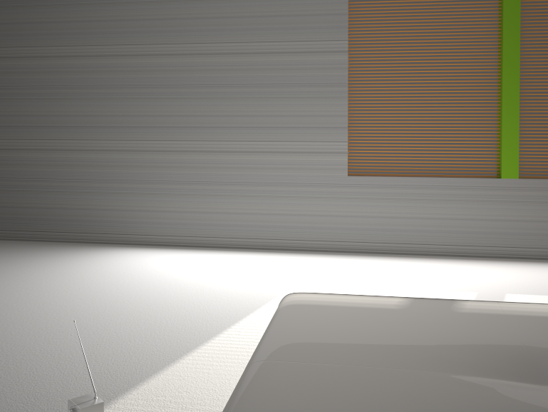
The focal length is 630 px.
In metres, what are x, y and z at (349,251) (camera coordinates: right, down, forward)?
(0.65, 0.39, 5.54)

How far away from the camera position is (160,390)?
283 cm

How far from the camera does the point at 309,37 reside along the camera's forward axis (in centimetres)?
533

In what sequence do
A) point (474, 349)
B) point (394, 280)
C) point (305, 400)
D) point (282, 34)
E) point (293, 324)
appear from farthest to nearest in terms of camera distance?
point (282, 34) > point (394, 280) > point (293, 324) > point (474, 349) > point (305, 400)

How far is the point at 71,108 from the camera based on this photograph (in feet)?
19.0

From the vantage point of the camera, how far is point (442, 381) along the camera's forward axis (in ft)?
5.44

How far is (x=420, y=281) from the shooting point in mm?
4607

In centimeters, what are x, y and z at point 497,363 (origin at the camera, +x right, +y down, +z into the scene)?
(61, 42, 178)

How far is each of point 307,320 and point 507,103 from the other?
3.73m

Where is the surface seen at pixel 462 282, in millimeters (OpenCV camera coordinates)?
(1342, 537, 4590)

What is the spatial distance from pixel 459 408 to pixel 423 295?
282 cm

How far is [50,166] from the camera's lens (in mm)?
5896

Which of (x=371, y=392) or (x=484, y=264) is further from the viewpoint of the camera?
(x=484, y=264)

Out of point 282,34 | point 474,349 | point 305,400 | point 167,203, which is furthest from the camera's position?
point 167,203

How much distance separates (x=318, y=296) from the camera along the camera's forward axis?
7.84 feet

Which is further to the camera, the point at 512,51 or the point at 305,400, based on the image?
the point at 512,51

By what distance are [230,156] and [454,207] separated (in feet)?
6.47

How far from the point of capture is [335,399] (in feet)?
5.09

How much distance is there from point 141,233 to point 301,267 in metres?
1.66

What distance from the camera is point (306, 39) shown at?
5338 millimetres

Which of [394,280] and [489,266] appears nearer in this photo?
[394,280]

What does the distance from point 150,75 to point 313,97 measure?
149 centimetres

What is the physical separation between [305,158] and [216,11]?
1.52 m
